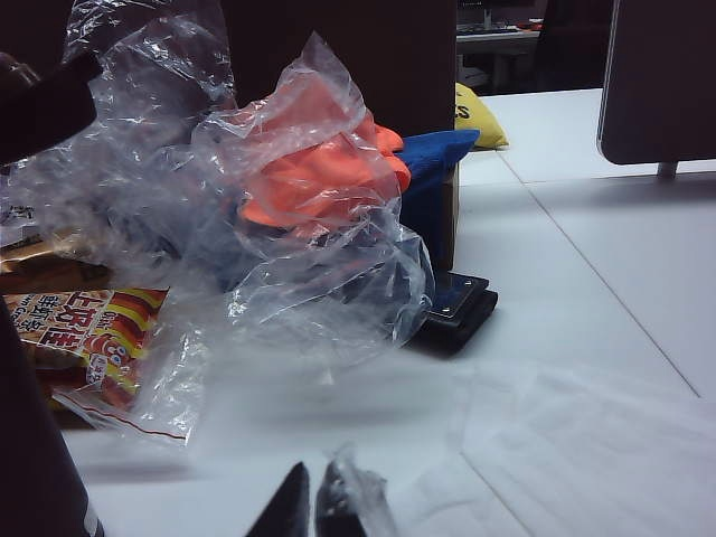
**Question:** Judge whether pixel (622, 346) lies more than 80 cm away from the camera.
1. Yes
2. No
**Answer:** 2

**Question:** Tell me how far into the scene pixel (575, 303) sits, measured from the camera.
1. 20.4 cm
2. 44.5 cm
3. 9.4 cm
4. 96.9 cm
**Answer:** 2

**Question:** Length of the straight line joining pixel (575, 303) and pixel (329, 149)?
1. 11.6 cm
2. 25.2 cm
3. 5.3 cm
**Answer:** 2

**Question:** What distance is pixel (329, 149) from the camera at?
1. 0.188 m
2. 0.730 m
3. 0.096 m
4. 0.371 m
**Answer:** 4

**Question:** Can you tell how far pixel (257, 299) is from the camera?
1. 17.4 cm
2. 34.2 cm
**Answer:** 2

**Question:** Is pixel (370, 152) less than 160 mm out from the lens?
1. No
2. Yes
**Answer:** 1

